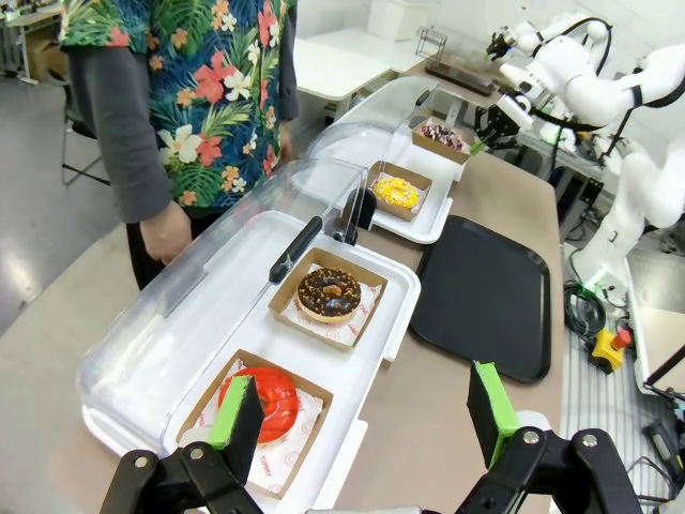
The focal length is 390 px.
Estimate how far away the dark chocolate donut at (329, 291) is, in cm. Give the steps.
Real size ≈ 9.1 cm
Edge pixels: (298, 292), (360, 292)
Size in the image = 360 - 298 = 62 px
Distance from the camera = focal length · real size / size in the image = 390 · 9.1 / 62 = 57.2 cm
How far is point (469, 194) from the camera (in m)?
0.898
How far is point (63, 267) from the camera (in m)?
1.572
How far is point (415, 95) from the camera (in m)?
0.792
